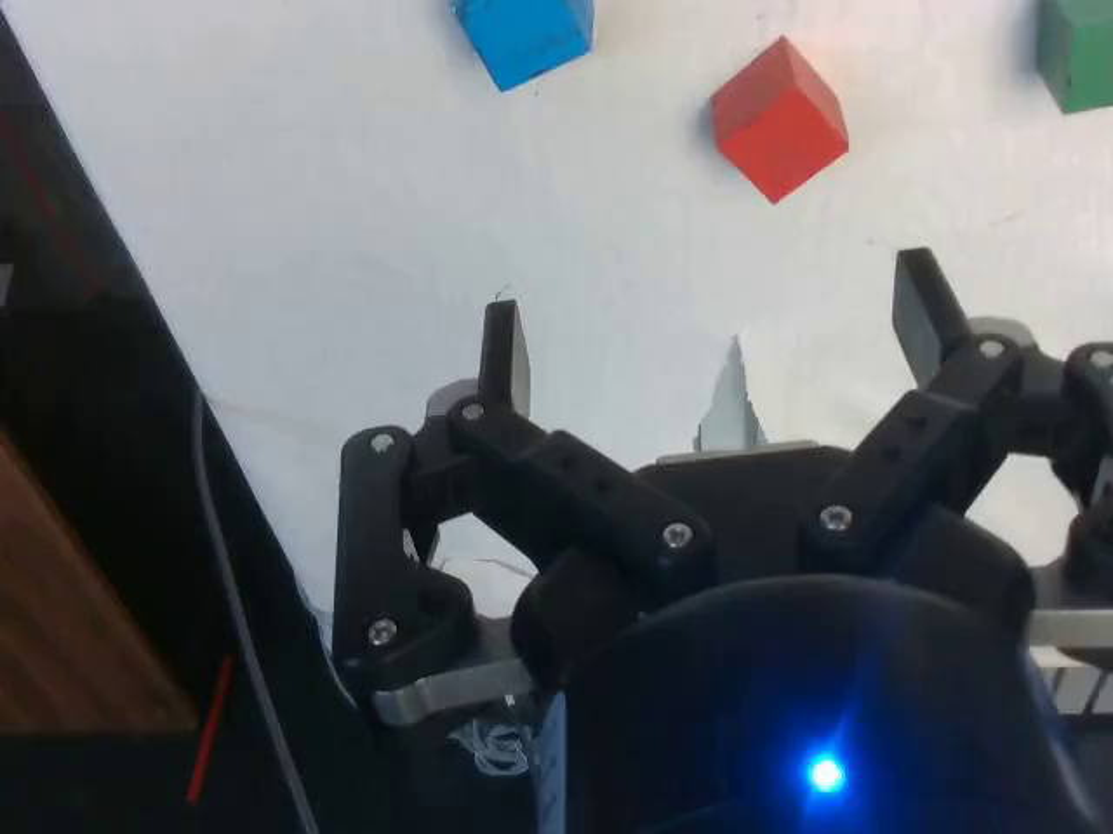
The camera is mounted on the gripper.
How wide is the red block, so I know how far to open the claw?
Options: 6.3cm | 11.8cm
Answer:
6.3cm
